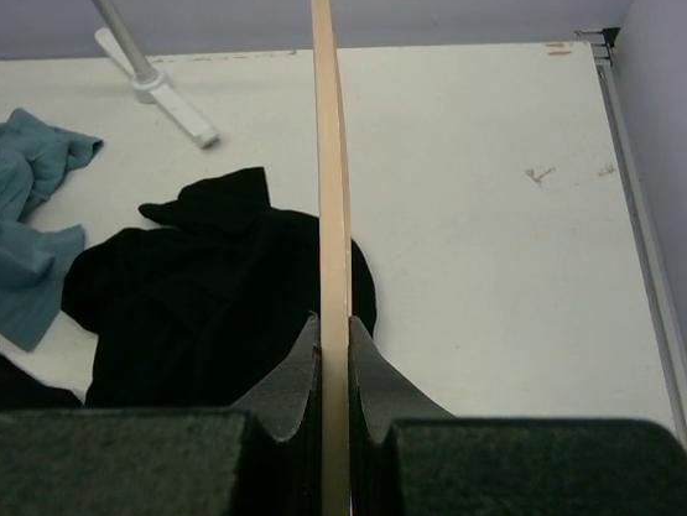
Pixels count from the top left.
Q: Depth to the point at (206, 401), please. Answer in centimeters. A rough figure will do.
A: It's 45 centimeters away.
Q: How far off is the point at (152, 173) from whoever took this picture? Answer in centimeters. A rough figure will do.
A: The depth is 67 centimeters.
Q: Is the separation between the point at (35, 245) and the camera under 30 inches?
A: yes
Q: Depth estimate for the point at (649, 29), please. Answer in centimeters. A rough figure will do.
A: Looks like 63 centimeters.
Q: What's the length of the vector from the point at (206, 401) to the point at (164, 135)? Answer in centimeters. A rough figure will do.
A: Just about 43 centimeters.
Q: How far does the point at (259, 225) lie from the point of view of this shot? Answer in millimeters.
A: Its depth is about 552 millimeters.
